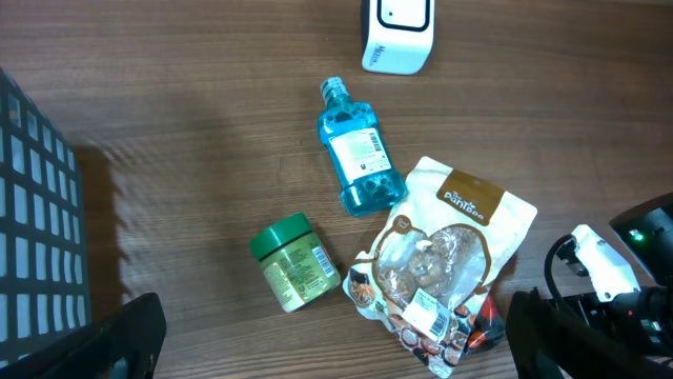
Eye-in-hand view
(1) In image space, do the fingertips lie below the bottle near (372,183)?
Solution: Yes.
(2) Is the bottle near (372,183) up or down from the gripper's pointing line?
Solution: Go down.
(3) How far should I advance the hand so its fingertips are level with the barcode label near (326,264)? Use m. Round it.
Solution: Still 0.20 m.
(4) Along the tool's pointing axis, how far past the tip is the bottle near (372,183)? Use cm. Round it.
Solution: Around 29 cm to go.
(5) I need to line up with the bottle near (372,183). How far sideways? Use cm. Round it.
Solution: Roughly 4 cm right.
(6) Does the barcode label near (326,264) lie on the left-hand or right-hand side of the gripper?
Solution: Pretty sure it's left.
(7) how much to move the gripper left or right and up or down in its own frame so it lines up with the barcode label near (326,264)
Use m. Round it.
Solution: Move 0.01 m left and 0.14 m down.
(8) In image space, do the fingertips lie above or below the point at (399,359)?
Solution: The fingertips appear above the point at (399,359) in the photo.
